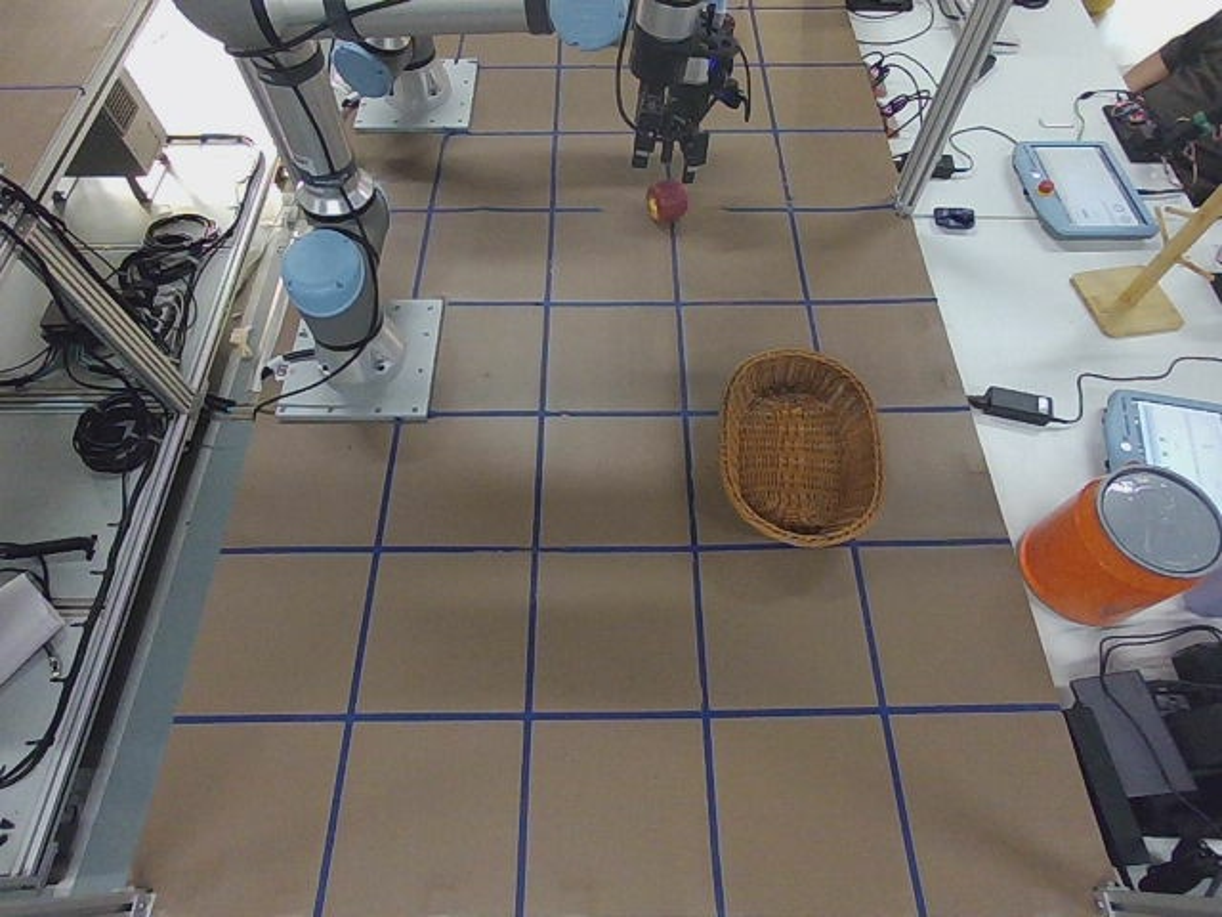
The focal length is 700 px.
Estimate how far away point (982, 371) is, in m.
1.312
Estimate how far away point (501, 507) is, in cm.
109.8
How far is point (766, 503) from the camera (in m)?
1.080
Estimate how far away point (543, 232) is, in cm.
139.6
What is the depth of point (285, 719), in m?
0.946
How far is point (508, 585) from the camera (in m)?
1.035
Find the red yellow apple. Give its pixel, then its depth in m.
(665, 199), 1.343 m
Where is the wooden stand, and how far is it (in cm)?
(1133, 300), 136.6 cm
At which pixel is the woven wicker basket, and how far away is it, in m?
(802, 447), 1.126 m
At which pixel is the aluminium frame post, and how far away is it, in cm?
(980, 41), 110.1 cm
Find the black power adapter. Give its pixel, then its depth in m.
(995, 400), 1.263 m
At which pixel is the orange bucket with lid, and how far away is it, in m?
(1133, 543), 0.919 m
